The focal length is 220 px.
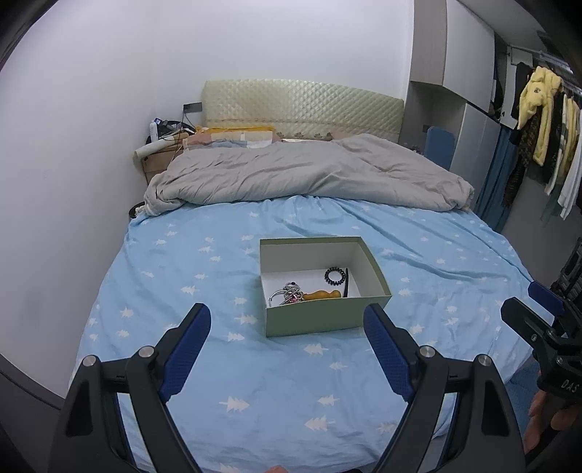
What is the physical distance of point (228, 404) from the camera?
12.02 inches

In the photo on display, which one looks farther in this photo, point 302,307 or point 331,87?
point 331,87

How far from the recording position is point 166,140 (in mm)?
1341

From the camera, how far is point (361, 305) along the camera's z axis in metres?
0.40

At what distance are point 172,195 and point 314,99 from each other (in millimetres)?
1462

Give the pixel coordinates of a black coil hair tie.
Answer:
(335,275)

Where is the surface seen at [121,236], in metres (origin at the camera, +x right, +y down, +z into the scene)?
(-1.083, -0.056, 1.183)

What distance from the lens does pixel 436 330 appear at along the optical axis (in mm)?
430

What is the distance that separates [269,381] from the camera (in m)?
0.35

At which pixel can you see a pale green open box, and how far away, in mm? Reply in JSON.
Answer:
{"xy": [327, 320], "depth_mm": 413}

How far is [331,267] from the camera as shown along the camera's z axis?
0.58 metres

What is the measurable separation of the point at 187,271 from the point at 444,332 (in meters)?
0.68

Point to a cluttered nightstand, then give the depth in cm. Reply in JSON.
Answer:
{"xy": [160, 153], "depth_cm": 135.9}

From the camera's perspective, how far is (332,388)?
34.0 centimetres

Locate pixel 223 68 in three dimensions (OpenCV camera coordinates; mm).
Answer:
(-518, -1442, 1368)

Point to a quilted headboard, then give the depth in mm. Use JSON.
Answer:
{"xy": [302, 106], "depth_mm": 1590}

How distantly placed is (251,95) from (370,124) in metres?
1.06

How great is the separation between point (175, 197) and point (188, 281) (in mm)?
390

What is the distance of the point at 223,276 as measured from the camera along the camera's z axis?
54.2 centimetres

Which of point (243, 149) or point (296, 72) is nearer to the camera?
point (243, 149)

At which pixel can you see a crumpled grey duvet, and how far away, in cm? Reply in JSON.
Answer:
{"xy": [306, 175], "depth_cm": 85.6}

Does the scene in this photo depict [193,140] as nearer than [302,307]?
No
